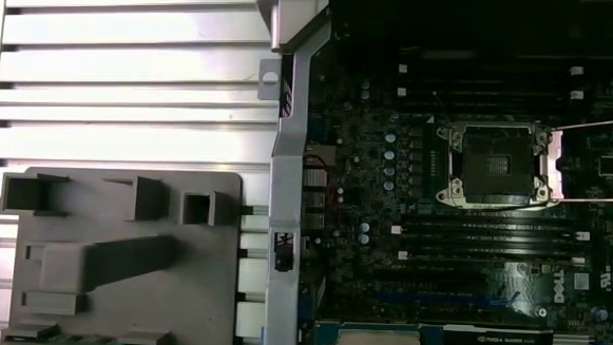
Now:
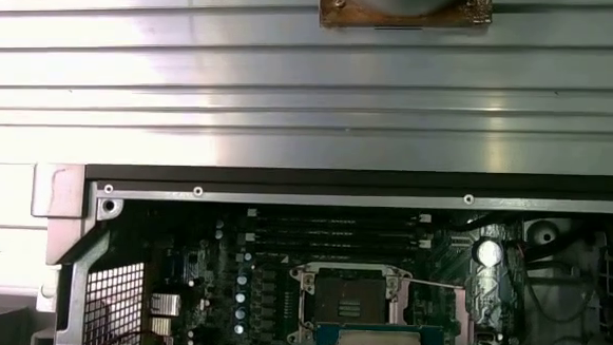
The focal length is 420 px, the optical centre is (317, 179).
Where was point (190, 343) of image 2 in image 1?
[340, 199]
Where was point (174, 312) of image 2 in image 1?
[333, 163]
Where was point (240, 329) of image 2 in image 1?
[390, 185]
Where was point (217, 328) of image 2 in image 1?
[363, 189]
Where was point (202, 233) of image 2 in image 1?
[344, 97]
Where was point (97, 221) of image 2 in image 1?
[330, 0]
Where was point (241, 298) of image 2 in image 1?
[390, 155]
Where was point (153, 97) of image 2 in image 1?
out of view
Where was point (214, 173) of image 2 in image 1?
out of view
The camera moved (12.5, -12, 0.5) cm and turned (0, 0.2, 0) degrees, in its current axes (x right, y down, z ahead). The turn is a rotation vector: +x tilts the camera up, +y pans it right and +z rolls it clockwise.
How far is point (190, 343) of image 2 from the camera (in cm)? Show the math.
In image 1: (340, 199)
Lens distortion: small
Corrected for the turn = (340, 199) rotated by (0, -0.2, 0) degrees = (339, 199)
Disparity in x = 339 − 190 = 149 px
Pixels from centre = 339 − 317 = 22 px
Depth = (focal length × move right − pixels from centre × move ahead) ÷ disparity = (420 × 12.5 − 22 × 0.5) ÷ 149 = (5250 − 11) ÷ 149 = 5239 ÷ 149 = 35.2 cm
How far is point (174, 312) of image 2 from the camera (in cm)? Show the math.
In image 1: (333, 163)
Lens distortion: small
Corrected for the turn = (333, 163) rotated by (0, -0.2, 0) degrees = (332, 163)
Disparity in x = 332 − 174 = 158 px
Pixels from centre = 332 − 317 = 15 px
Depth = (focal length × move right − pixels from centre × move ahead) ÷ disparity = (420 × 12.5 − 15 × 0.5) ÷ 158 = (5250 − 7.5) ÷ 158 = 5242.5 ÷ 158 = 33.2 cm
